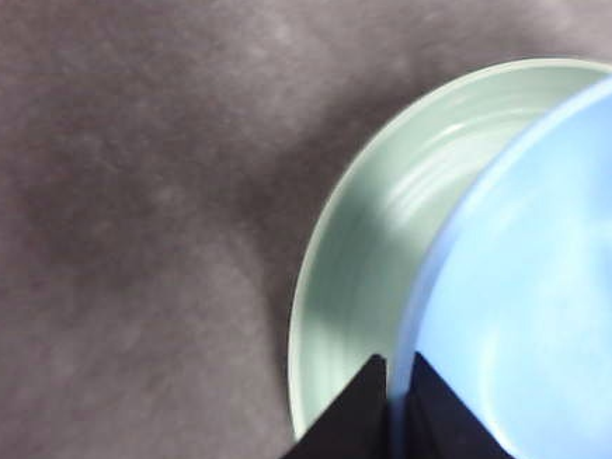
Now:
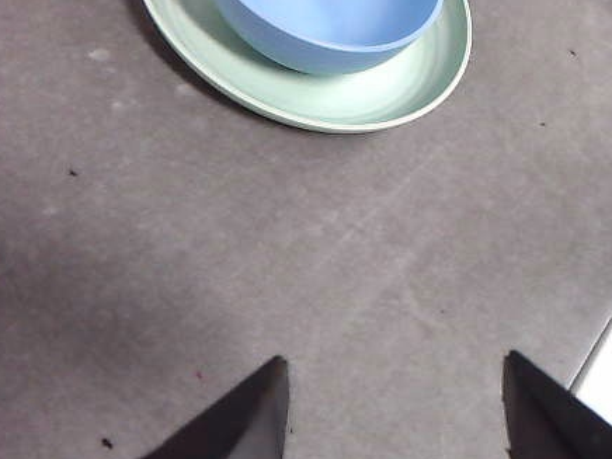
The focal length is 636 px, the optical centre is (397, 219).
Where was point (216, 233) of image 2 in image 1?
out of view
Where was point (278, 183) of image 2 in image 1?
out of view
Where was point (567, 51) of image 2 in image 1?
out of view
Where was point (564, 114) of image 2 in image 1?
out of view
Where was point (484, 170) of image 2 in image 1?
out of view
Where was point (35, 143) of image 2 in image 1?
out of view
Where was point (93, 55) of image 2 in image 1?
out of view
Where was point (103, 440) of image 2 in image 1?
out of view
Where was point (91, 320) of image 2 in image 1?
out of view
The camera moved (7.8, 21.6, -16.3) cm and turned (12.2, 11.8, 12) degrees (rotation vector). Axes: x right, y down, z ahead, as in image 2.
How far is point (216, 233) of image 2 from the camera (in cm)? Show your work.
Match in image 1: out of view, so can't triangulate
Depth by eye ≈ 31.0 cm
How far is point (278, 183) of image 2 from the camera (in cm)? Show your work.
Match in image 1: out of view, so can't triangulate
Depth by eye ≈ 33.5 cm
